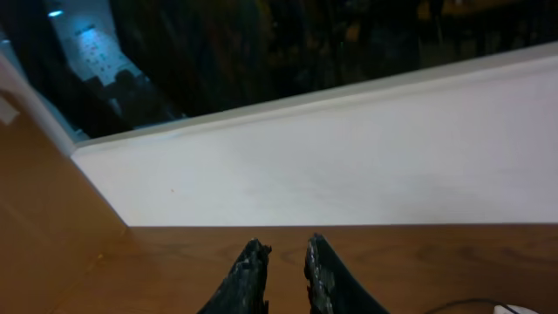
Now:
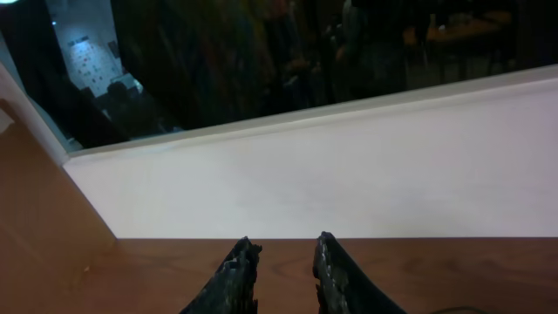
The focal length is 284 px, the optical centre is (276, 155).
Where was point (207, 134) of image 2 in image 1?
[212, 121]
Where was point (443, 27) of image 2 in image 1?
[460, 0]
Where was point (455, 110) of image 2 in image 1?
[473, 90]
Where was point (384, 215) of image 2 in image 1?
[395, 201]
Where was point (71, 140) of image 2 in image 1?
[79, 131]
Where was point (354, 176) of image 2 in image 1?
[364, 161]
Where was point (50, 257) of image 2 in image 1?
[63, 246]
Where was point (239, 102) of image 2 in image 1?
[244, 87]
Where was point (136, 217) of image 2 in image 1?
[145, 206]
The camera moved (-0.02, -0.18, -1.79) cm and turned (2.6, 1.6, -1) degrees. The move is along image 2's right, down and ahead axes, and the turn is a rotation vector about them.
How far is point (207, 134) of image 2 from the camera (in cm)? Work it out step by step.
Match in image 1: (212, 121)
Lens distortion: small
Corrected for the turn = (212, 121) rotated by (-2.6, -1.6, 1) degrees = (204, 133)
Parallax in x = 204 - 207 = -3 px, too small to triangulate
Estimated depth: about 74.1 cm
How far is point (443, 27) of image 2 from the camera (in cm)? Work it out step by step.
Match in image 1: (460, 0)
Lens distortion: small
Corrected for the turn = (460, 0) rotated by (-2.6, -1.6, 1) degrees = (447, 22)
Parallax in y = 22 - 27 = -5 px, too small to triangulate
Estimated depth: about 54.5 cm
